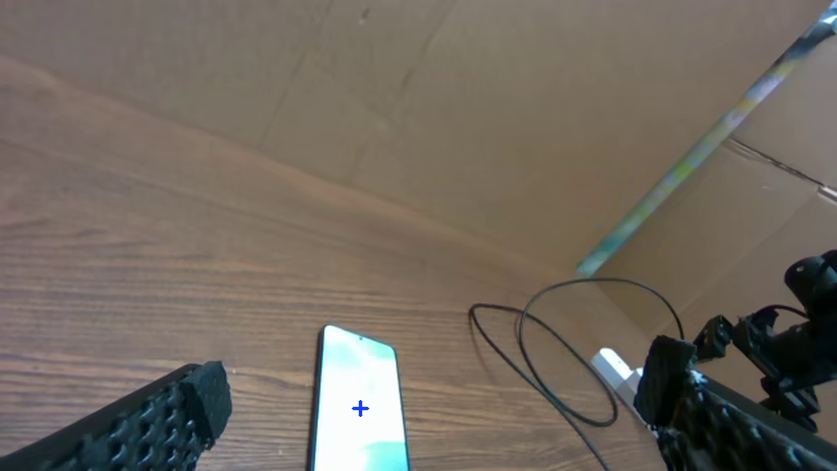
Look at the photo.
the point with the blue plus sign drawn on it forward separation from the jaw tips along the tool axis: 16.3 cm
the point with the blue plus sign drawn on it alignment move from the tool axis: Left: 4.5 cm; down: 18.9 cm
